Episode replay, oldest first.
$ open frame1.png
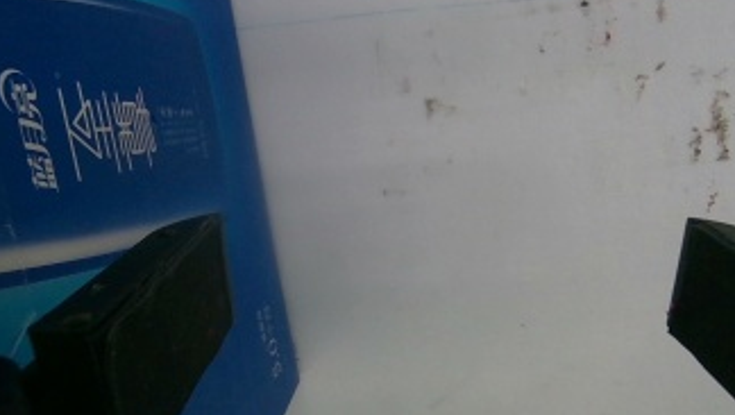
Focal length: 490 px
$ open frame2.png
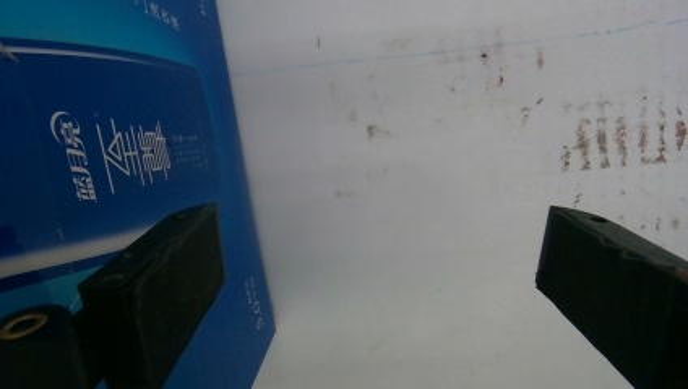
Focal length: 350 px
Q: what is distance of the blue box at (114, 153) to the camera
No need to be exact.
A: 97 mm
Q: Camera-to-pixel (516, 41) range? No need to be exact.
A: 198 mm
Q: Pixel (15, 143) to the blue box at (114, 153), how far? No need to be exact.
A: 28 mm
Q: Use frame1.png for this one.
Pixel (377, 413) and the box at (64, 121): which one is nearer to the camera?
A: the box at (64, 121)
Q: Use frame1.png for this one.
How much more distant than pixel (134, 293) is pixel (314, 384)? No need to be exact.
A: 177 mm
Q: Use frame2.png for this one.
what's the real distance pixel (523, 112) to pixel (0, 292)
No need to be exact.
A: 228 mm
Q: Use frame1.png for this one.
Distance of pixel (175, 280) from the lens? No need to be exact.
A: 76 mm
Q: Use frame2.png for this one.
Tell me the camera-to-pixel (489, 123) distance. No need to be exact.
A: 207 mm
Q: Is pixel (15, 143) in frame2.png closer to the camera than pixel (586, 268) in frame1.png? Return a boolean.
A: true
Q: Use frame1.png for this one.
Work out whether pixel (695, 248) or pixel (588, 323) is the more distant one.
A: pixel (588, 323)
